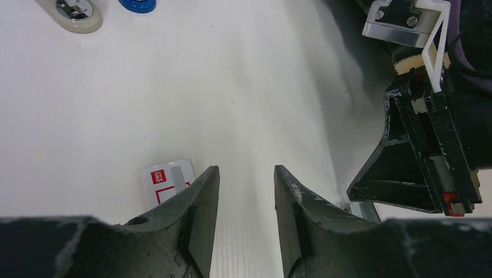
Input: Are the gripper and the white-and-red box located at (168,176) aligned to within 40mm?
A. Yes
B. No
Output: B.
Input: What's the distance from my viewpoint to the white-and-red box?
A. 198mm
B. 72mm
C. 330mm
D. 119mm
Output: A.
